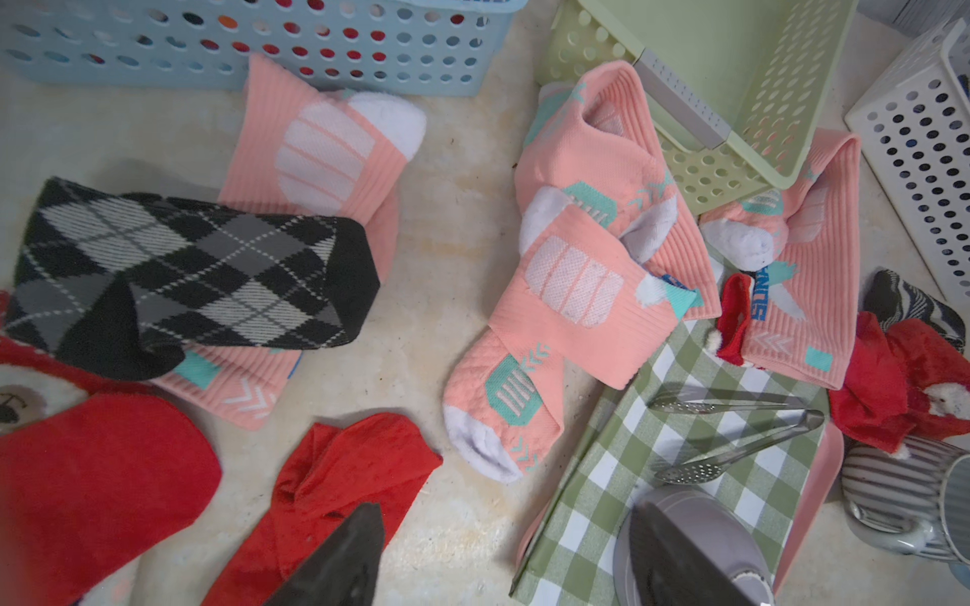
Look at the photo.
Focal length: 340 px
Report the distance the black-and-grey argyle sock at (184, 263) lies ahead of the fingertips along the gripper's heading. Along where the gripper points, the separation between its tips and the black-and-grey argyle sock at (184, 263) is 11.1 cm.
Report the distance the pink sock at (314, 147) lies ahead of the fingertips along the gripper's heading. Along where the gripper points, the separation between its tips and the pink sock at (314, 147) is 14.8 cm.
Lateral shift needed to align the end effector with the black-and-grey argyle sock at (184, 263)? The lateral shift required before the jaws line up with the black-and-grey argyle sock at (184, 263) is 16.5 cm to the left.
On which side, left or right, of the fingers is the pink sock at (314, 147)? Relative to my fingers, the pink sock at (314, 147) is on my left.
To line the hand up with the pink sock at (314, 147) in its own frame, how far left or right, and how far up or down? The alignment correction needed for the pink sock at (314, 147) in the gripper's frame is 10.1 cm to the left and 8.4 cm up.
